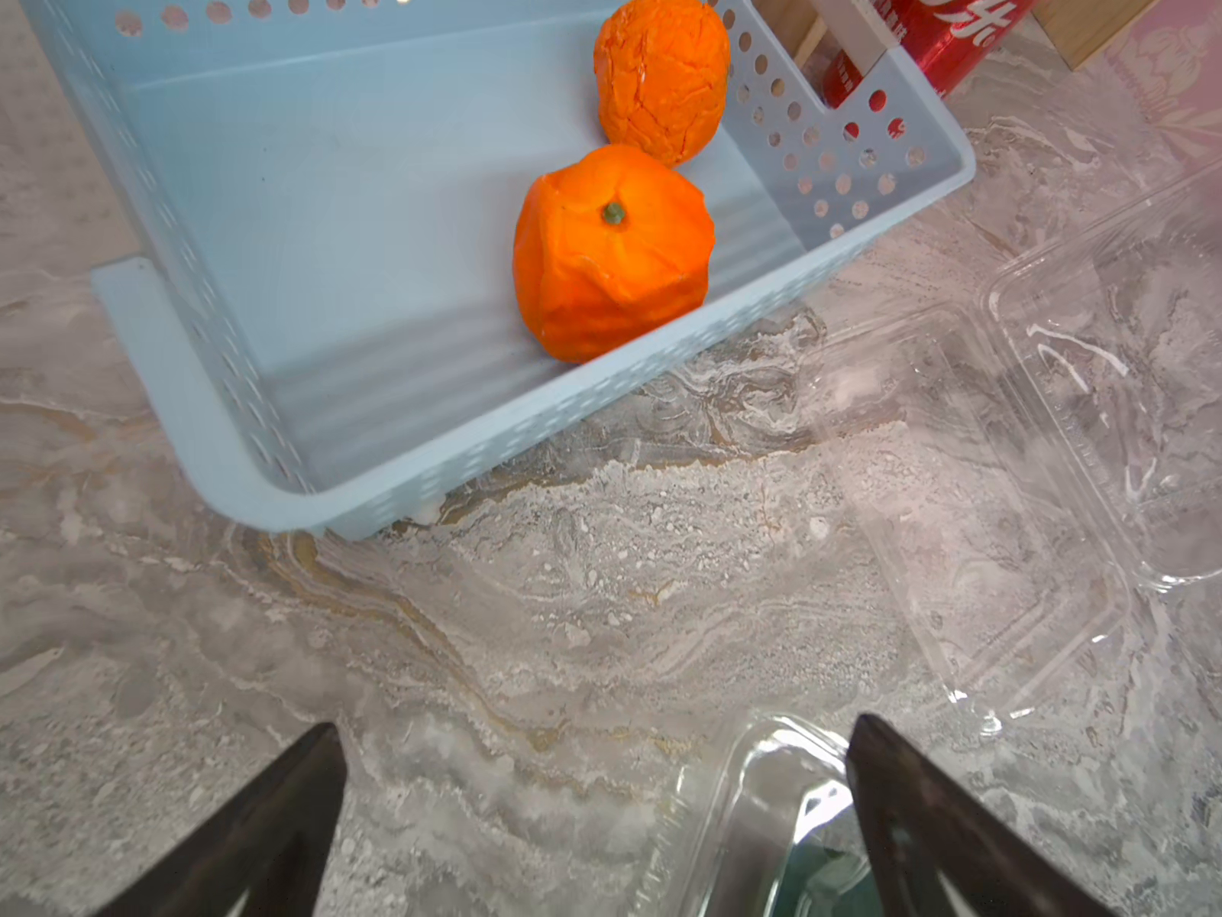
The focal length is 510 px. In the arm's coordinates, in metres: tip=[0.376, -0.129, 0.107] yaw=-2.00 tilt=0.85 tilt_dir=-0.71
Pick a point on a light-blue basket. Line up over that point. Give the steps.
Light-blue basket: pixel (326, 144)
Where the gripper would land: (517, 697)
Offset right in the picture ≈ -0.092 m
Offset up in the picture ≈ 0.206 m
Picture right, in the arm's axes = (cos(yaw), sin(yaw)) = (cos(-2.00), sin(-2.00)) = (-0.416, -0.909)
Picture up, in the arm's axes = (-sin(yaw), cos(yaw)) = (0.909, -0.416)
Move = offset right × picture right + offset up × picture up = -0.092 × (-0.416, -0.909) + 0.206 × (0.909, -0.416) = (0.226, -0.002) m
New position = tip + move = (0.376, -0.129) + (0.226, -0.002) = (0.602, -0.131) m
Distance to move = √(0.226² + (-0.002)²) = 0.226 m
Lined up to begin with (within 0.02 m)? 0.226 ≥ 0.02, so no
